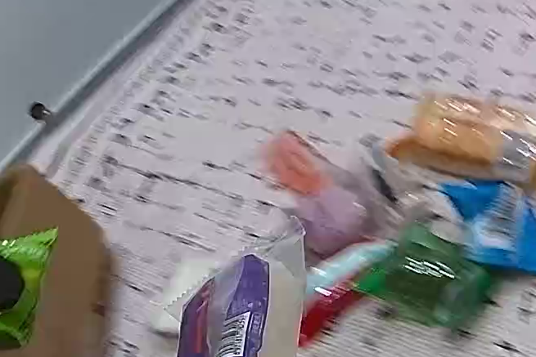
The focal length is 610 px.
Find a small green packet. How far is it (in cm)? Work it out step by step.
Position in the image: (426, 278)
Opposite edges: (407, 318), (450, 242)
Apparent size = sqrt((450 - 407)**2 + (318 - 242)**2) = 87 px
Actual size ~ 3.8 cm
Distance = focal length * actual size / apparent size = 610 * 3.8 / 87 = 26.6 cm
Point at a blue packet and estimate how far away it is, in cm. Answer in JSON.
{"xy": [503, 230], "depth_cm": 24.3}
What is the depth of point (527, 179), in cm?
26.6
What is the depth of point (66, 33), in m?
1.392
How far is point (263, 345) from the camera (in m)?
0.146
